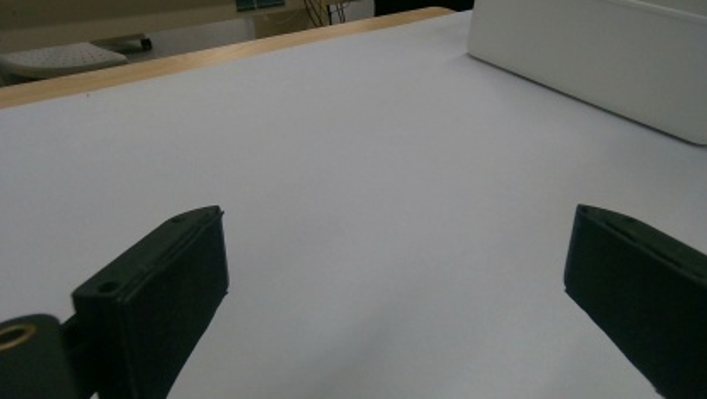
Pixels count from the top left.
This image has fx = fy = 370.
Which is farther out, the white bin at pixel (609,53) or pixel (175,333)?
The white bin at pixel (609,53).
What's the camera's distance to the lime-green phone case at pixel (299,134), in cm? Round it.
No lime-green phone case in this image.
